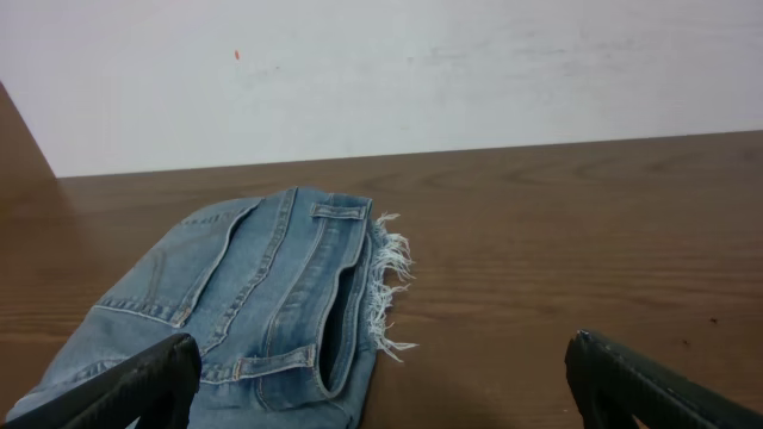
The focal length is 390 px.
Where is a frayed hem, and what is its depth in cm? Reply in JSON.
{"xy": [394, 254], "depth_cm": 34.6}
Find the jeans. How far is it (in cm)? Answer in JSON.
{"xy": [258, 279], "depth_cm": 29.2}
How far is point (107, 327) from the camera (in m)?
0.273
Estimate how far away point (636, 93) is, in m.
0.569
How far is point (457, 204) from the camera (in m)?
0.475
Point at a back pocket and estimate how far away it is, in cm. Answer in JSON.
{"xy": [157, 291], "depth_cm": 29.2}
